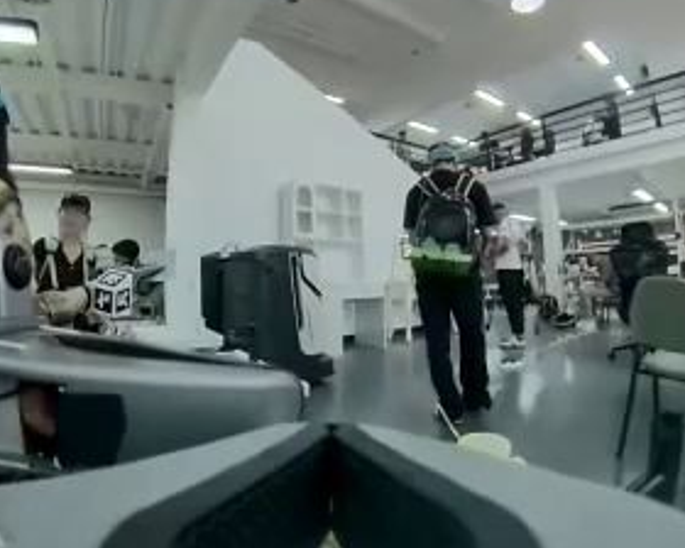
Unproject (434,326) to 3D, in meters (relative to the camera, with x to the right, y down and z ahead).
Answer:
(0.521, 0.303, 2.073)

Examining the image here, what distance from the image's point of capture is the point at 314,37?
625.7 centimetres

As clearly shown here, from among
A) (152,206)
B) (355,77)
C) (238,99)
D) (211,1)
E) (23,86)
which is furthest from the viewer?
(355,77)

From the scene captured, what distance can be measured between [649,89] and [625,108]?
50.3 centimetres

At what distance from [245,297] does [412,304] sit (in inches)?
101.24

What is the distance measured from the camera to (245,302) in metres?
2.58

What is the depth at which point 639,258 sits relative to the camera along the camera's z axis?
2.53 metres

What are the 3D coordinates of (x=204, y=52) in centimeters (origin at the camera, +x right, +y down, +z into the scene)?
(-93.8, -148.4, 214.9)

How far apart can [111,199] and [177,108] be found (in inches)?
105.66

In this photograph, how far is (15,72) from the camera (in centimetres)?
220.2

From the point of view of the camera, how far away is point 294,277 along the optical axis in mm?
2662

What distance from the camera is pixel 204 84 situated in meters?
2.55

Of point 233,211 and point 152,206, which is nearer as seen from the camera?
point 233,211

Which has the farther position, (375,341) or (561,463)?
(375,341)

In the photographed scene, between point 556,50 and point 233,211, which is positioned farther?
point 556,50

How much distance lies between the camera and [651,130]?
4.18m

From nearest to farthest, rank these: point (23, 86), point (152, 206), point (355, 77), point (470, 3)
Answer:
1. point (23, 86)
2. point (152, 206)
3. point (470, 3)
4. point (355, 77)

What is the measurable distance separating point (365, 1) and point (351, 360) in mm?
5854

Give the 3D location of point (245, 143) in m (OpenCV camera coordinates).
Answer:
(-1.010, -1.356, 3.628)

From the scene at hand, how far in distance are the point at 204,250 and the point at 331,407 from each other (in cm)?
175.7

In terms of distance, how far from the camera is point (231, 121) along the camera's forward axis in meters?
3.49

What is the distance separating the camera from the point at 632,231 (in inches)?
101.36

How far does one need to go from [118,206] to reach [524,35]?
733.4 cm
